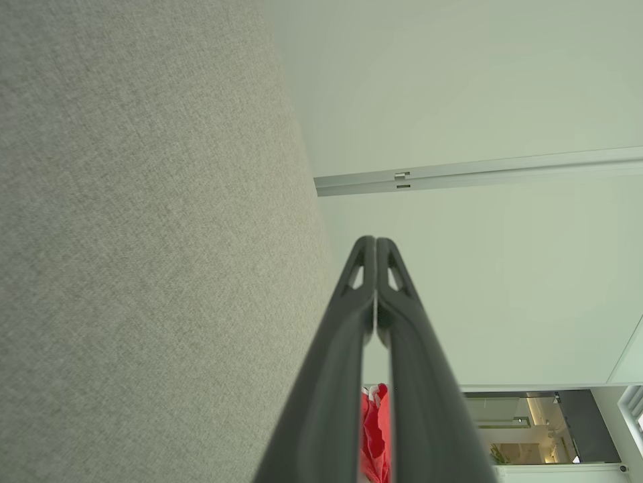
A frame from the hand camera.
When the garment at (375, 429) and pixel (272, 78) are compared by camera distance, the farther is the garment at (375, 429).
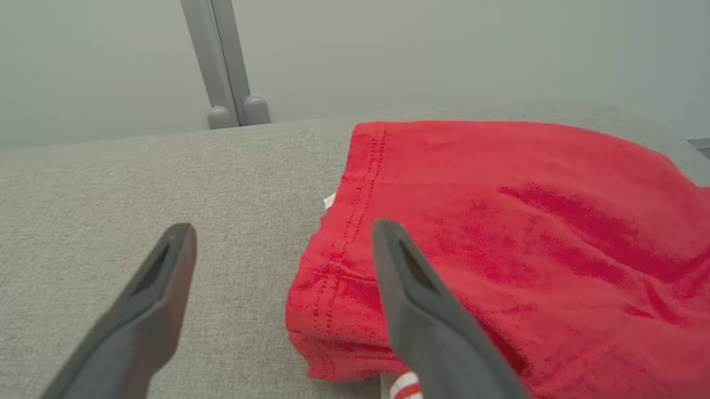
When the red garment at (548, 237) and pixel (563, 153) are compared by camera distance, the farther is pixel (563, 153).
